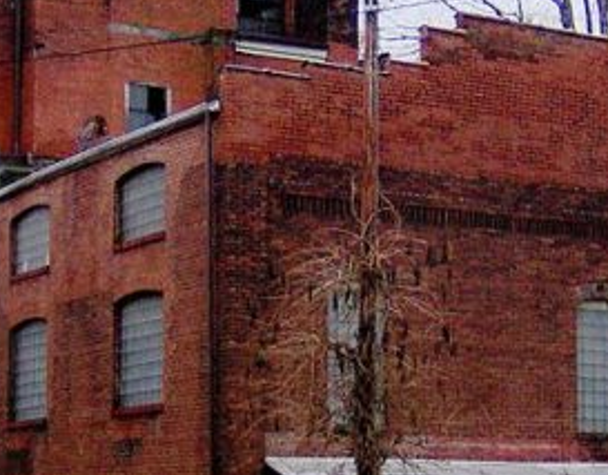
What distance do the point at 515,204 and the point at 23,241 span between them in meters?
9.53

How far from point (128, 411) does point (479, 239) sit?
595 centimetres

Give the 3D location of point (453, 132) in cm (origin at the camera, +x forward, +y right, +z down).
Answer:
(2927, 225, -158)

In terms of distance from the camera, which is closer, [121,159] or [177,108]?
[121,159]

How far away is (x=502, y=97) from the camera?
1176 inches

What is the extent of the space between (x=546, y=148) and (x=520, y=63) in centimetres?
138

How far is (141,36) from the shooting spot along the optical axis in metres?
40.5

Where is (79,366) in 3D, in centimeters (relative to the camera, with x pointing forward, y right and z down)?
(3146, -365, 209)

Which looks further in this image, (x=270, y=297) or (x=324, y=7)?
(x=324, y=7)

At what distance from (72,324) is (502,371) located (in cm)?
723

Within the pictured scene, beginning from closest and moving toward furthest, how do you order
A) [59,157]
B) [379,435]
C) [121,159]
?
[379,435] → [121,159] → [59,157]

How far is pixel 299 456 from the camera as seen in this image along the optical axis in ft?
88.6

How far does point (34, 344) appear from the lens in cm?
3376

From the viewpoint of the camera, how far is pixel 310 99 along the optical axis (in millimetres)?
28130

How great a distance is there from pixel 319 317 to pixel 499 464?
4063 mm

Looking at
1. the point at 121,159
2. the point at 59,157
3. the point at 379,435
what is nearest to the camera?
the point at 379,435

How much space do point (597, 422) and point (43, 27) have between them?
15248 millimetres

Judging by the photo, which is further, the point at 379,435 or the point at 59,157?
the point at 59,157

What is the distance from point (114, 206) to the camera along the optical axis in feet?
100

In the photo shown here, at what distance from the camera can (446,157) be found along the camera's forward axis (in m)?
29.1

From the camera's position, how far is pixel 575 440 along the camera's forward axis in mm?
29902

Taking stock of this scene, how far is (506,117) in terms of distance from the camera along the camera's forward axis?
97.9ft

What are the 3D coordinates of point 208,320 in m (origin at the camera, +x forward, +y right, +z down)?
(27.40, -1.35, 1.16)
